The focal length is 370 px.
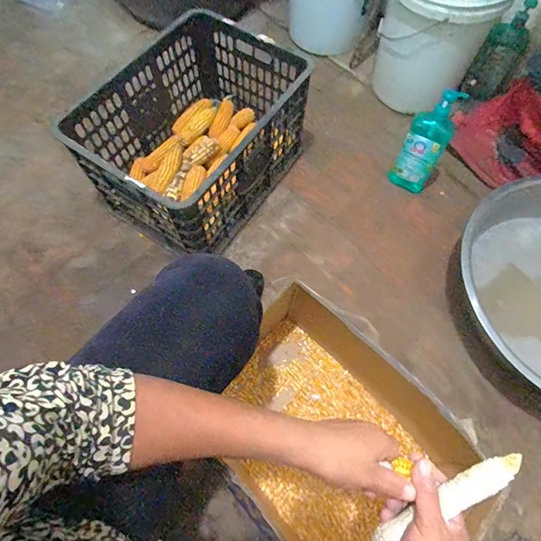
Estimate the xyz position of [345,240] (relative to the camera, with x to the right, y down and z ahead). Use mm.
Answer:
(206, -82, 1006)

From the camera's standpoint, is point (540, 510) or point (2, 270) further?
point (2, 270)

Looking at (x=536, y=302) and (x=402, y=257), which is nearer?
(x=536, y=302)

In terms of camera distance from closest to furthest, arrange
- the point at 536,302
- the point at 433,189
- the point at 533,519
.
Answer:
the point at 533,519 → the point at 536,302 → the point at 433,189

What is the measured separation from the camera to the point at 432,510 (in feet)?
1.12

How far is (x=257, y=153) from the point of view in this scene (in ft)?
2.74

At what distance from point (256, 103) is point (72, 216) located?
0.63m

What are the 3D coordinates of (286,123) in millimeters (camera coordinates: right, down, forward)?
(40, -365, 902)

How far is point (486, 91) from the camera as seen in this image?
1.12 meters

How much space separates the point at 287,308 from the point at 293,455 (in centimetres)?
50.8

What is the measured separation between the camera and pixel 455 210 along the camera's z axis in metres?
1.01

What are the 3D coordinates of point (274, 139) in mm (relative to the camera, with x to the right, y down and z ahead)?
(11, -320, 890)

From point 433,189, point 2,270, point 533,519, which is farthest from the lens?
point 433,189

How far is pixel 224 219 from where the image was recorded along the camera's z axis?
886mm

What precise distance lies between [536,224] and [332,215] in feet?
1.71

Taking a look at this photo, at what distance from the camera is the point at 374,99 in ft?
3.93

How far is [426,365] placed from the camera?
85.9 cm

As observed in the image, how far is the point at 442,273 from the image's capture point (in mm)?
962

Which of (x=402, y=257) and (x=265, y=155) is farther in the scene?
(x=402, y=257)

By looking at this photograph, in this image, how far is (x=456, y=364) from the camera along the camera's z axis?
0.87 meters

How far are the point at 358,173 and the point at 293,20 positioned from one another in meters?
0.65

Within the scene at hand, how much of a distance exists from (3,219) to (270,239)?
2.416 feet

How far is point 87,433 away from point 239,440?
0.13 metres
